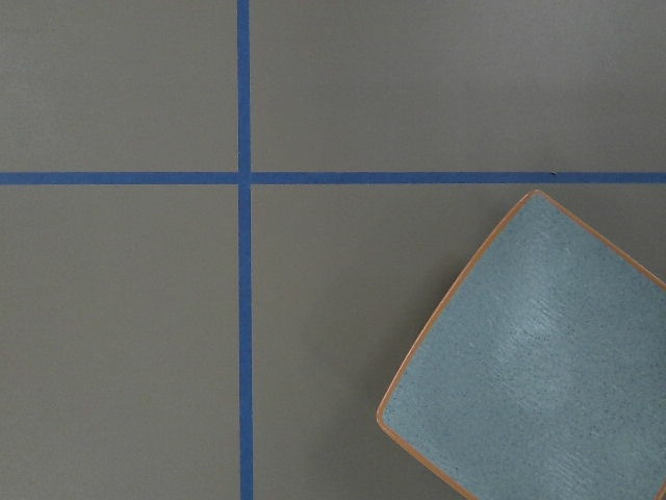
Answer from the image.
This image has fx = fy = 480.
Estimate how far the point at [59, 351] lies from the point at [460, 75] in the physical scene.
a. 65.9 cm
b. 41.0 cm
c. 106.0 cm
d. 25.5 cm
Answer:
b. 41.0 cm
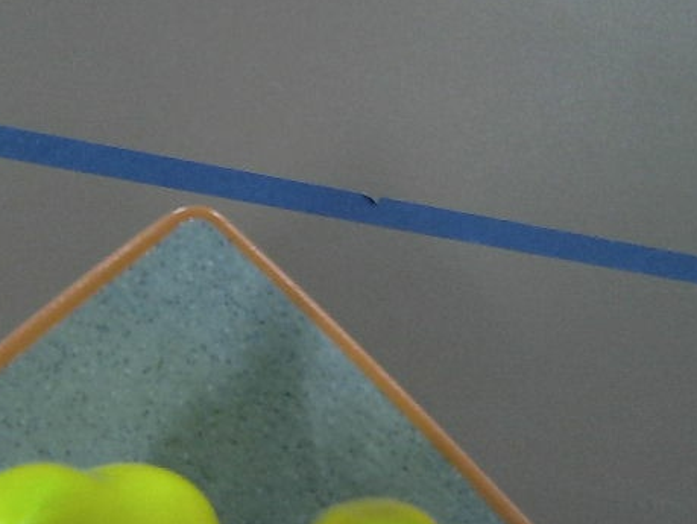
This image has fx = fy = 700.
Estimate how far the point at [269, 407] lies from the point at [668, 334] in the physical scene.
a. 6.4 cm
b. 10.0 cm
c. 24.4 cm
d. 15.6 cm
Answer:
d. 15.6 cm
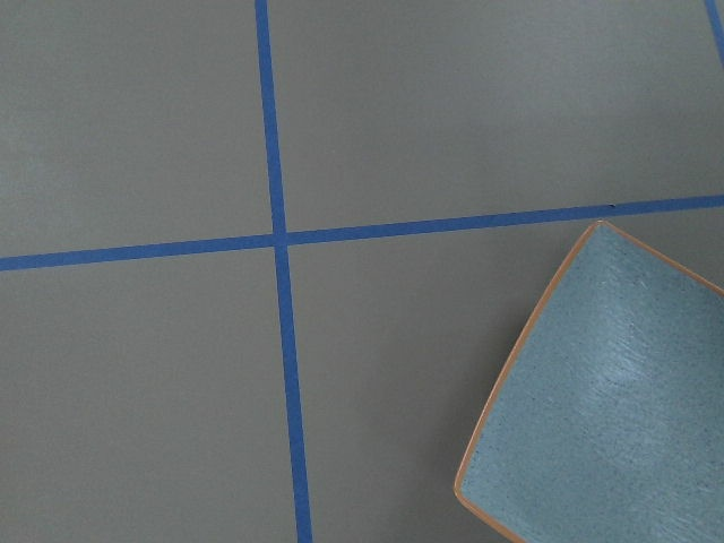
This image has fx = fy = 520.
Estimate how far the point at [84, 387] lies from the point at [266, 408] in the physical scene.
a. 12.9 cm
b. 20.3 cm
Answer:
a. 12.9 cm
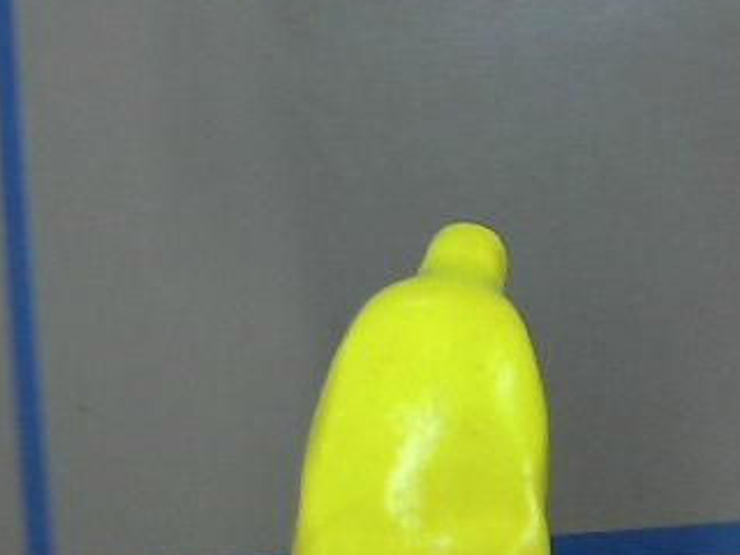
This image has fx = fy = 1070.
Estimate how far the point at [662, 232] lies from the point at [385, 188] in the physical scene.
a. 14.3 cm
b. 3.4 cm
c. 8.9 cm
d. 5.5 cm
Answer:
c. 8.9 cm
